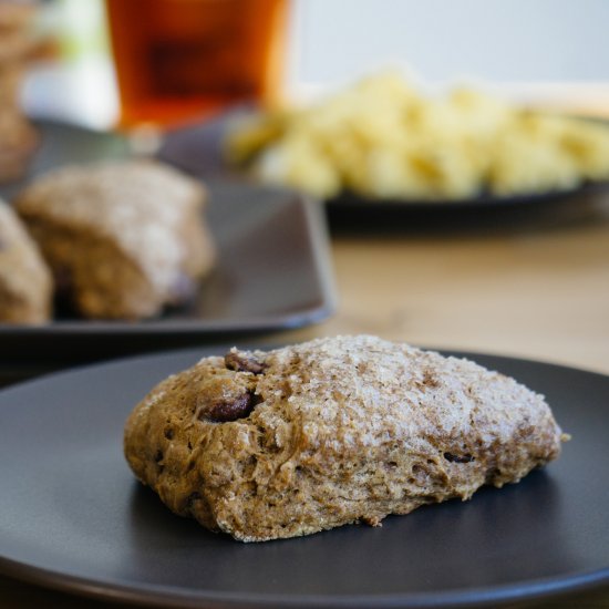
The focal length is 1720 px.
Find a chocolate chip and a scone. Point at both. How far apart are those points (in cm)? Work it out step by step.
Chocolate chip: at (230, 408), depth ≈ 38.0 cm
Scone: at (330, 435), depth ≈ 37.0 cm
Difference across the image ≈ 2.3 cm
Depth difference = 38.0 − 37.0 = 1.0 cm
Total distance = √(difference across the image² + depth difference²) = √(2.3² + 1.0²) = 2.5 cm
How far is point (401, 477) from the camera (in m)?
0.379
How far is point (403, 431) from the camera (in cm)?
37.6
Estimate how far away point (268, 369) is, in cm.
39.1
